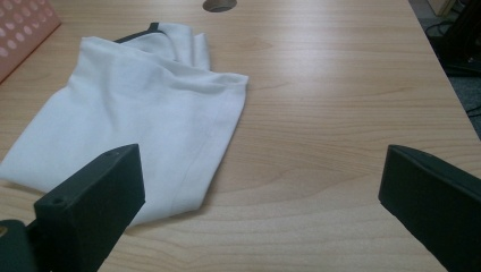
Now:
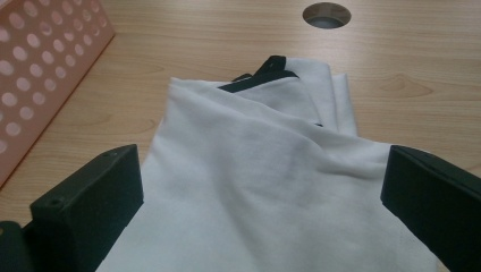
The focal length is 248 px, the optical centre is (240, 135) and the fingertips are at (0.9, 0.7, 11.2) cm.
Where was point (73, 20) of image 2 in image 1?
[21, 8]
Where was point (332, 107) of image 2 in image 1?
[190, 52]
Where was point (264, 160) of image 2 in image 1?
[130, 78]
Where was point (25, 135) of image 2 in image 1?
out of view
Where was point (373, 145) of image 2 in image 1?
[209, 73]
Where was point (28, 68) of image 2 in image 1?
out of view
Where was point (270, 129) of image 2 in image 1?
[137, 61]
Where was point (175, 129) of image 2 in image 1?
[82, 68]
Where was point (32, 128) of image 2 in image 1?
out of view
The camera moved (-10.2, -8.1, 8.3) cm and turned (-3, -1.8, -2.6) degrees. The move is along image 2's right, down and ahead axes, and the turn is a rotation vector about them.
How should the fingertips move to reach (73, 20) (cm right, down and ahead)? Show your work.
In image 1: (21, 8)
Lens distortion: small
Without the rotation = (21, 8) rotated by (3, 1.8, 2.6) degrees = (35, -15)
Parallax in x = 35 - 73 = -38 px
Pixels from centre = 35 - 240 = -205 px
Depth = (focal length × move right - pixels from centre × move ahead) / parallax = (248 × (-10.2) - (-205) × 8.3) / (-38) = (-2529.6 - (-1701.5)) / (-38) = -828.1 / (-38) = 21.8 cm
Right of the camera ≈ -14.9 cm
Down from the camera ≈ -10.2 cm
From the fingertips = (right, down, depth) - fingertips = (-14.9, -10.2, 21.8) - (0.9, 0.7, 11.2) = (-15.8, -10.9, 10.6) cm
Would closing now pinch that exact spot? no
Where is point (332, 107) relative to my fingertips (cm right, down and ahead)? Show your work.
In image 1: (190, 52)
Lens distortion: small
Without the rotation = (190, 52) rotated by (3, 1.8, 2.6) degrees = (201, 36)
Parallax in x = 201 - 332 = -131 px
Pixels from centre = 201 - 240 = -39 px
Depth = (focal length × move right - pixels from centre × move ahead) / parallax = (248 × (-10.2) - (-39) × 8.3) / (-131) = (-2529.6 - (-323.7)) / (-131) = -2205.9 / (-131) = 16.8 cm
Right of the camera ≈ 6.4 cm
Down from the camera ≈ -2.0 cm
From the fingertips = (right, down, depth) - fingertips = (6.4, -2.0, 16.8) - (0.9, 0.7, 11.2) = (5.5, -2.7, 5.6) cm
Would closing now pinch that exact spot? no
